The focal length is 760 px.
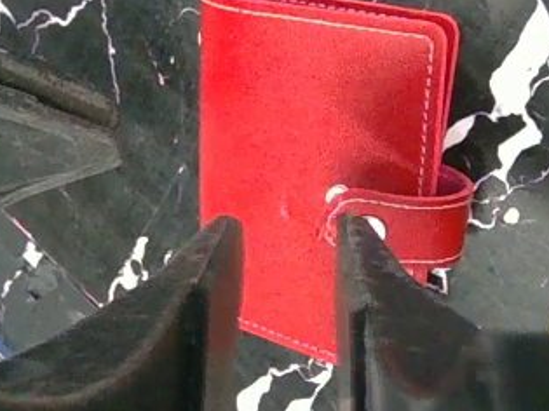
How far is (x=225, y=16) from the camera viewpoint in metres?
0.201

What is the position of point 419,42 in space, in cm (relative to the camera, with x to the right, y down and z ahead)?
(3.4, -3.9, 17.5)

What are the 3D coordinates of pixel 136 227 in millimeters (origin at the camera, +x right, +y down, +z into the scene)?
(-49, 7, 278)

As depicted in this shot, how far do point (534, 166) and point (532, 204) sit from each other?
0.035 ft

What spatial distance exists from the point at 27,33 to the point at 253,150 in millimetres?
110

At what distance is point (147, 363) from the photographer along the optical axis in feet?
0.256

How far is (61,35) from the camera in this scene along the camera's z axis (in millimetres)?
263

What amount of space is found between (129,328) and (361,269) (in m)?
0.036

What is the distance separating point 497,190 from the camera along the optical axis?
0.201m

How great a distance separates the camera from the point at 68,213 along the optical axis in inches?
11.56

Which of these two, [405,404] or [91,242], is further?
[91,242]

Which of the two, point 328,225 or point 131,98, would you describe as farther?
point 131,98

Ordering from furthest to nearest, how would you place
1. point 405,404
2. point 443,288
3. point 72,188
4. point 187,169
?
point 72,188 → point 187,169 → point 443,288 → point 405,404

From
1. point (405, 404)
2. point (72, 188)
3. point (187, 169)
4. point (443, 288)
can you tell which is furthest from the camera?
point (72, 188)

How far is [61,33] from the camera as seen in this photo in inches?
10.32

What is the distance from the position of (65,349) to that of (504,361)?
59mm

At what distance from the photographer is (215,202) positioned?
23.1 cm

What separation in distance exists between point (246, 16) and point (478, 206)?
0.081 meters

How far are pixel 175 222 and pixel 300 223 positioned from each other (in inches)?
2.64

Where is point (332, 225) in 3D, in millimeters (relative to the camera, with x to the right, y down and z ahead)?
(16, 5, 206)

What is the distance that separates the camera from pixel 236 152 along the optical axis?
0.218m

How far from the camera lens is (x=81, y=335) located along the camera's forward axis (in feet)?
0.296
